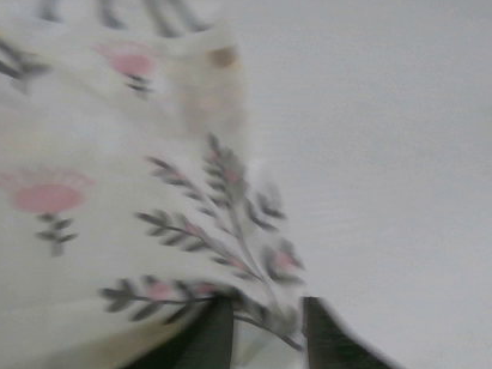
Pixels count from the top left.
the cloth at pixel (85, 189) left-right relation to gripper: Left
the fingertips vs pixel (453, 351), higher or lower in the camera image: Higher
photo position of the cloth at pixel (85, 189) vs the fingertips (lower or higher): Higher
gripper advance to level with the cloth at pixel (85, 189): 66mm
